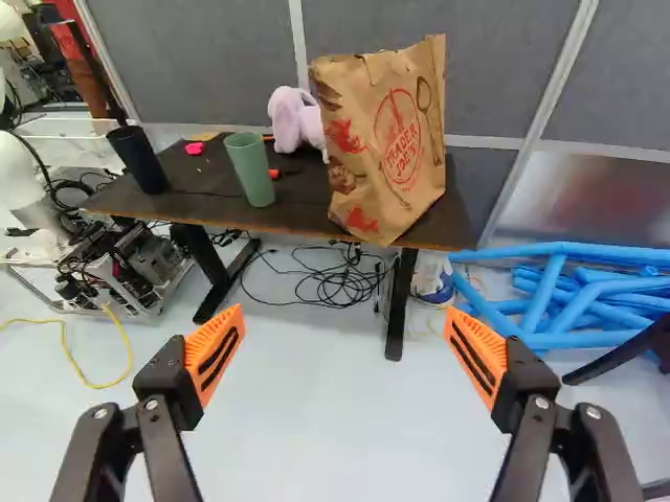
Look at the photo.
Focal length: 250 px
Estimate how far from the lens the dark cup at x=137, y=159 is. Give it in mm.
657
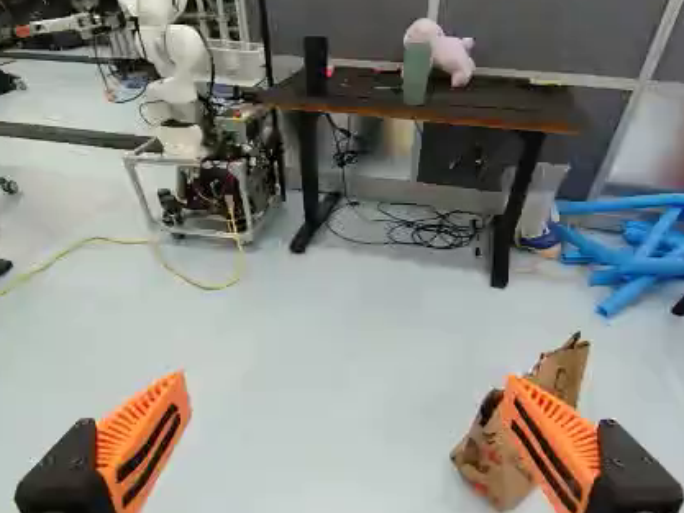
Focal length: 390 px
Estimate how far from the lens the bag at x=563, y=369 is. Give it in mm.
881
